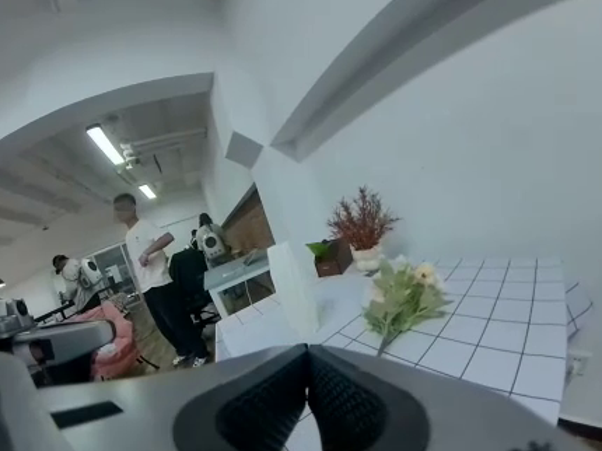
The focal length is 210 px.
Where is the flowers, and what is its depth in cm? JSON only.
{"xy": [401, 293], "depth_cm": 33.9}
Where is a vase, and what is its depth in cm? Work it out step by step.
Pixel: (291, 283)
Opposite edges: (279, 298), (310, 285)
Span in pixels = sqrt((310 - 279)^2 + (298 - 285)^2) = 34 px
Physical span ≈ 7.2 cm
Distance from the camera = focal length * physical span / span in pixels = 210 * 7.2 / 34 = 44.5 cm
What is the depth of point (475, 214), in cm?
53.0
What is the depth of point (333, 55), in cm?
55.7
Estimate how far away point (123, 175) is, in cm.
313.3
